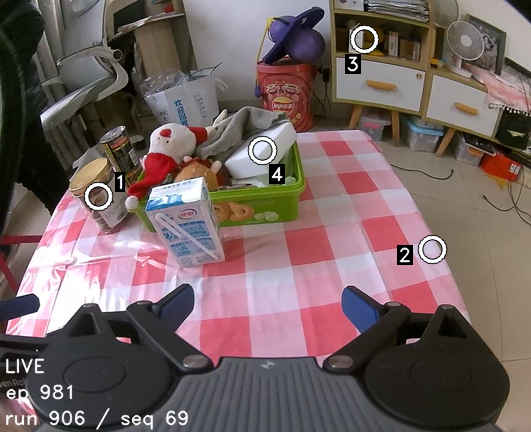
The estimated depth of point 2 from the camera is 28.3 cm.
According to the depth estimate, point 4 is 30.2 cm from the camera.
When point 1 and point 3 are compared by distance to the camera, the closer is point 1.
